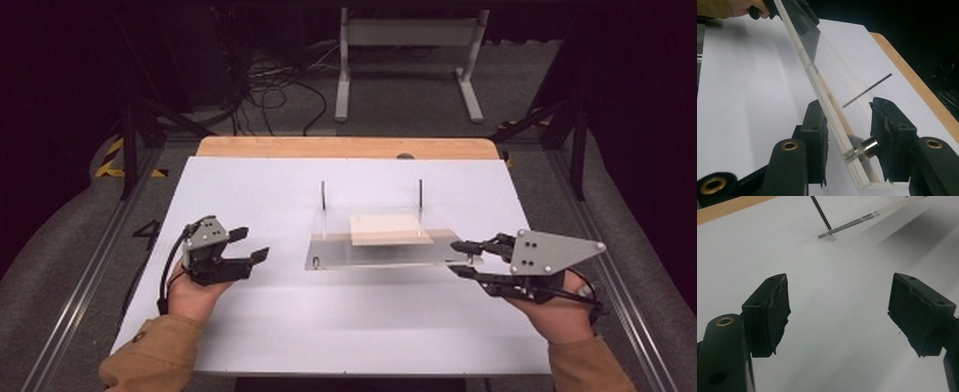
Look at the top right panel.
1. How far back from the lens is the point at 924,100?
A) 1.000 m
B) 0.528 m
B)
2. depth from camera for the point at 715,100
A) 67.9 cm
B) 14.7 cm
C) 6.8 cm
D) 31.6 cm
D)
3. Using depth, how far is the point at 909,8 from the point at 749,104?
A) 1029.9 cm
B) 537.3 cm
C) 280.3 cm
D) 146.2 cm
D)
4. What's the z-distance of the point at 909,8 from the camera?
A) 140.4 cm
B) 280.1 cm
A)
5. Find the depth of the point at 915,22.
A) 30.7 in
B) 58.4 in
B)
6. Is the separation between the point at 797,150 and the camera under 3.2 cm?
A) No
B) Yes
A)
